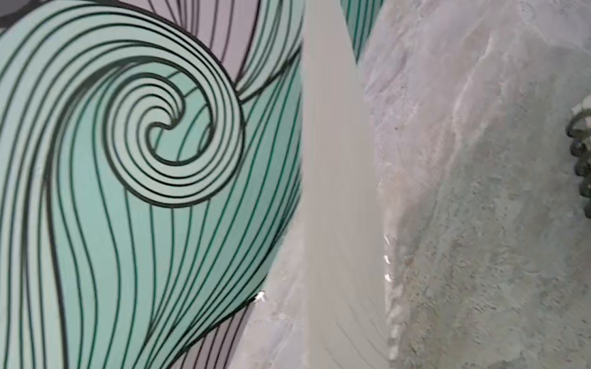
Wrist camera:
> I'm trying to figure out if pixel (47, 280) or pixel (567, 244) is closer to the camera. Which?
pixel (567, 244)
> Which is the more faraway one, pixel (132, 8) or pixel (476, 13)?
pixel (132, 8)
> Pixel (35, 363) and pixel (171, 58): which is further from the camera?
pixel (171, 58)
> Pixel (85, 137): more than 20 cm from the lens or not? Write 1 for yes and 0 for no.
1
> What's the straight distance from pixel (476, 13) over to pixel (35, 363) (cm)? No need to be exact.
approximately 36 cm
